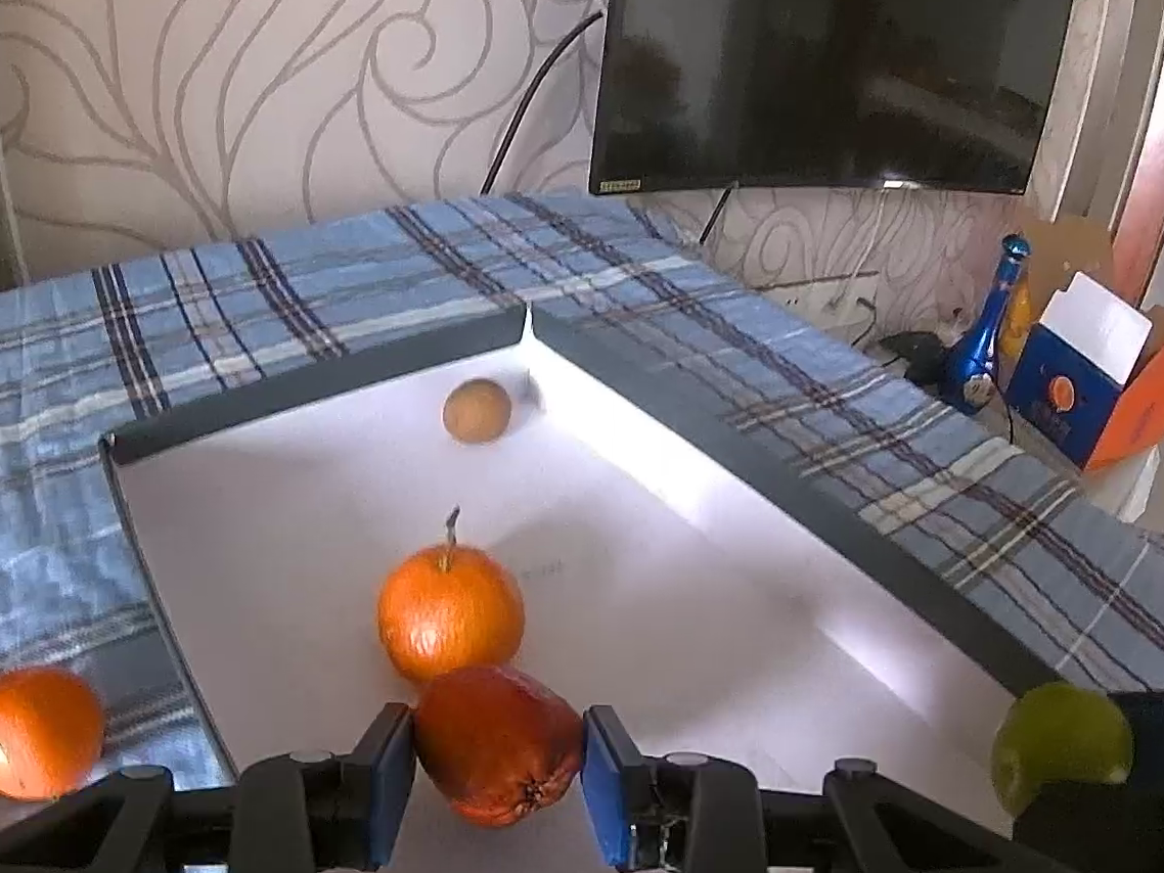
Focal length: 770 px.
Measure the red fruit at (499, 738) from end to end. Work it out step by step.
Physical size ~ 3.0 cm
Opposite edges: (464, 668), (535, 809)
Apparent size = sqrt((535 - 464)**2 + (809 - 668)**2) = 158 px
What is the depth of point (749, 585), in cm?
23.6
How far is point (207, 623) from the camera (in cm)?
21.3
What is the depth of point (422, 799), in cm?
17.6
